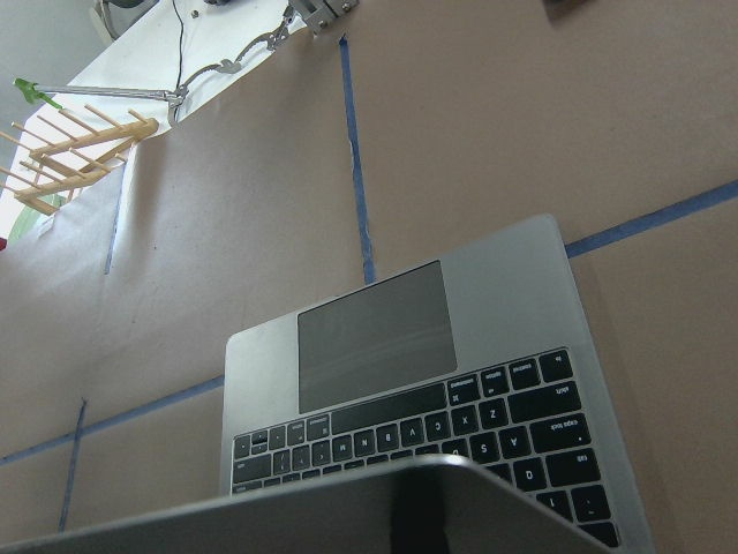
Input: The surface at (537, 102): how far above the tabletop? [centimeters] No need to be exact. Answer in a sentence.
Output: Relative to the tabletop, the height of the surface at (537, 102) is 0 centimeters.
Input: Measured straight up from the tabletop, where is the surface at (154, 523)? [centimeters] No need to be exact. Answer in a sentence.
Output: The surface at (154, 523) is 22 centimeters above the tabletop.
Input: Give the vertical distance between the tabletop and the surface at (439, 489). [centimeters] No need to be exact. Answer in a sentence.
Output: The surface at (439, 489) is 20 centimeters above the tabletop.
